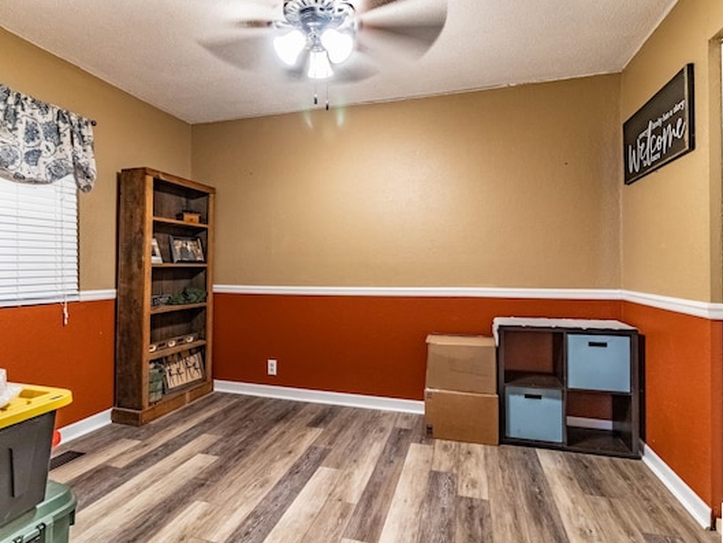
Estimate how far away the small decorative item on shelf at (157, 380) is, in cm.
295.2
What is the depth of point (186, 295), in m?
3.355
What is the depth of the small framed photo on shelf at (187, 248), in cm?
337.1
